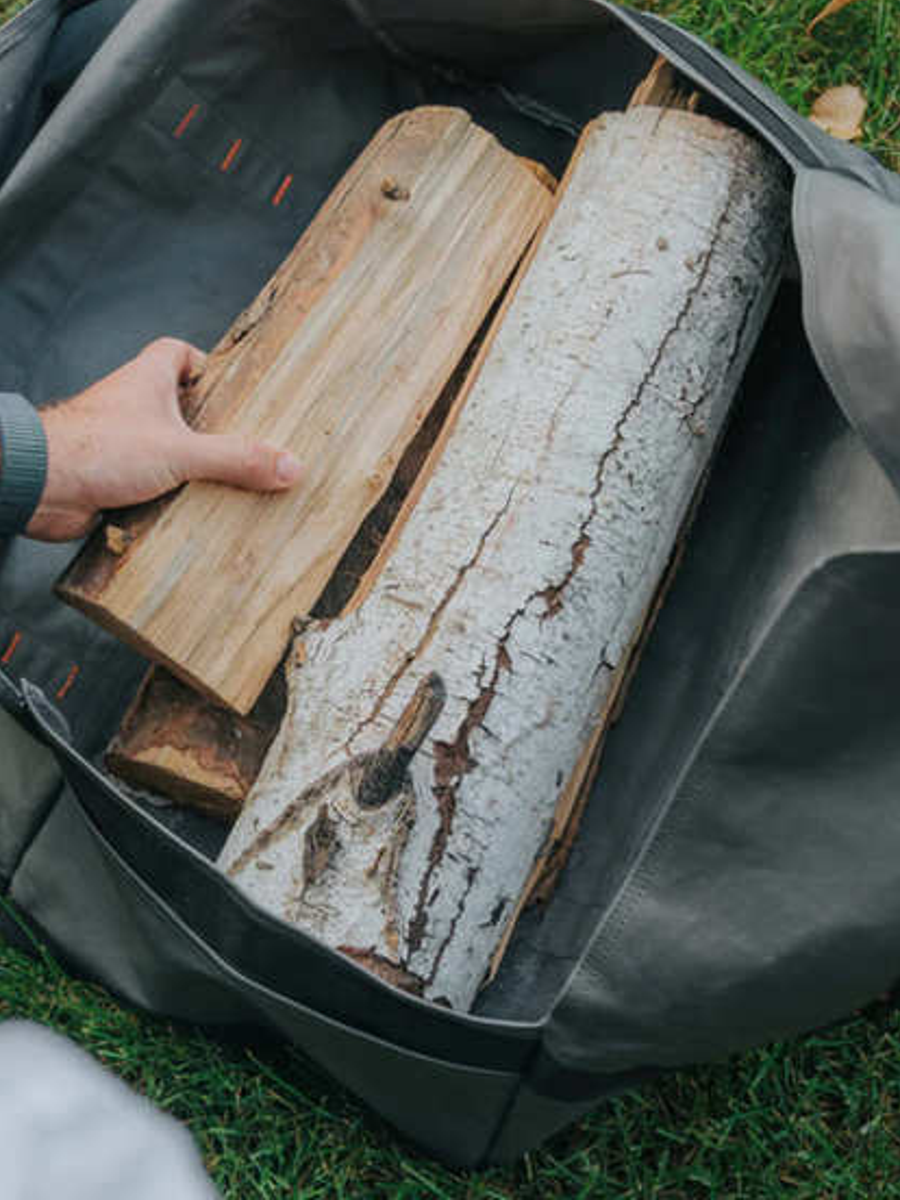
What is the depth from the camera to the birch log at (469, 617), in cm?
93.3
